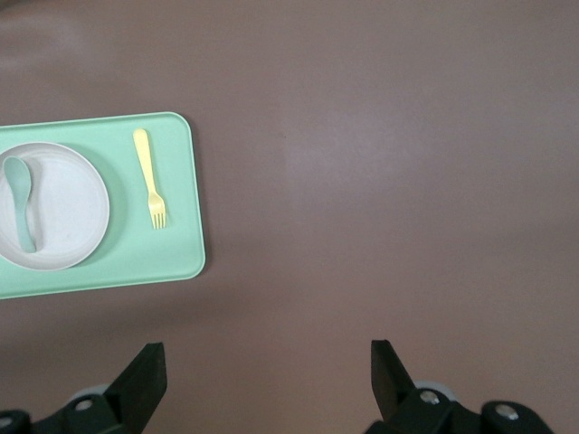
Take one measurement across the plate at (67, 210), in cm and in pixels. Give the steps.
Physical size ≈ 19.6 cm
Edge pixels: (54, 144), (54, 269)
Size in the image = 269 − 144 = 125 px
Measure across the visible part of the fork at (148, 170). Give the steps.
Physical size ≈ 16.0 cm
Edge pixels: (139, 128), (161, 228)
Size in the image = √((161 − 139)² + (228 − 128)²) = 102 px
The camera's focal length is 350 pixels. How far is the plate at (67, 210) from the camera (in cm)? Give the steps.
Distance = focal length × physical size ÷ size in the image = 350 × 19.6 ÷ 125 = 54.9 cm
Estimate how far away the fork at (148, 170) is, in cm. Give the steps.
Distance = focal length × physical size ÷ size in the image = 350 × 16.0 ÷ 102 = 54.9 cm
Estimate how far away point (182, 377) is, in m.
0.584
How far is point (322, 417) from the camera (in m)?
0.602
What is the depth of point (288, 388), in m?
0.595
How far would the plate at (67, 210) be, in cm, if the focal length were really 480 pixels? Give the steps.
Distance = focal length × physical size ÷ size in the image = 480 × 19.6 ÷ 125 = 75.3 cm
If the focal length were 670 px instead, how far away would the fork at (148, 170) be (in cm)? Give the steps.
Distance = focal length × physical size ÷ size in the image = 670 × 16.0 ÷ 102 = 105.1 cm
